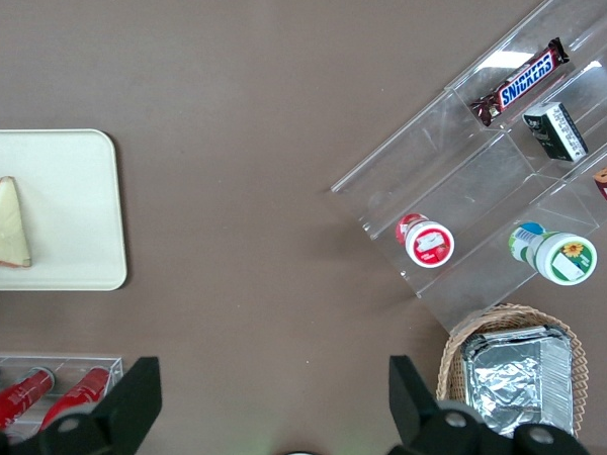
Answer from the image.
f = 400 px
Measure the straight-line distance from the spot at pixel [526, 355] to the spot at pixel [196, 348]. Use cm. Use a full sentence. The direct distance between the spot at pixel [526, 355] and the spot at pixel [196, 348] works out to 50.6 cm.
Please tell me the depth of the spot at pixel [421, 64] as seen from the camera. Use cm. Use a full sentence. From the viewpoint of this photo, the spot at pixel [421, 64] is 56.8 cm away.
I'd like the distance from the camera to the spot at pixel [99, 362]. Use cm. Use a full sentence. Seen from the camera, the spot at pixel [99, 362] lies at a depth of 69.3 cm.
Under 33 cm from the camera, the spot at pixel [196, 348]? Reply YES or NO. NO
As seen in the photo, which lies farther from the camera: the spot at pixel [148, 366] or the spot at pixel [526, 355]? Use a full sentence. Checking the spot at pixel [148, 366] against the spot at pixel [526, 355], the farther from the camera turns out to be the spot at pixel [526, 355].
